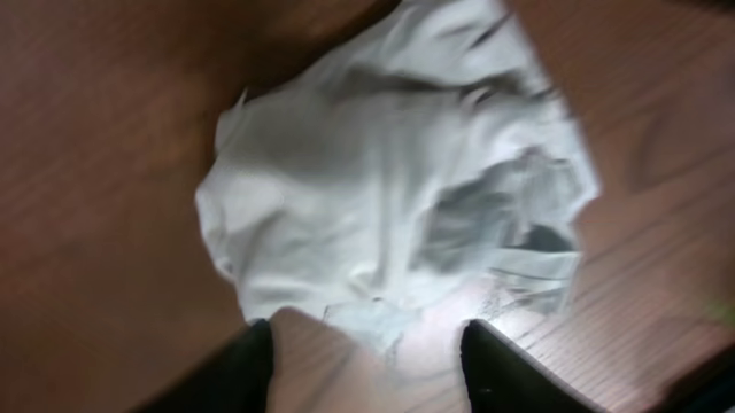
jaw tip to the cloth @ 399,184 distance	9.7 cm
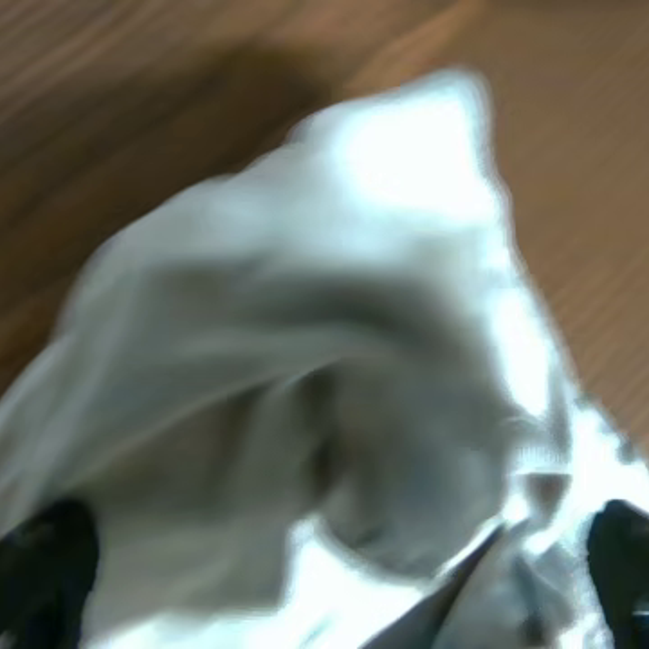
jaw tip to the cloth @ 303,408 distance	4.8 cm
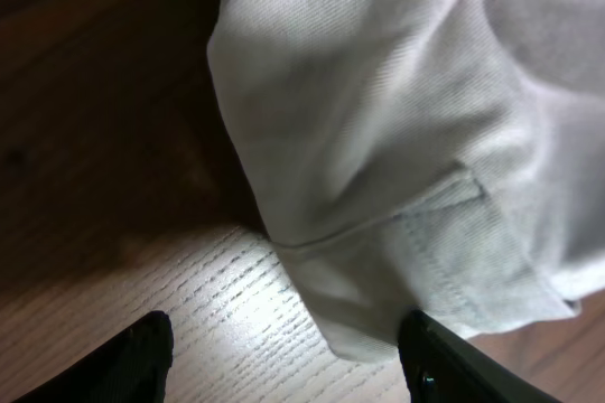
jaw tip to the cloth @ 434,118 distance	6.8 cm
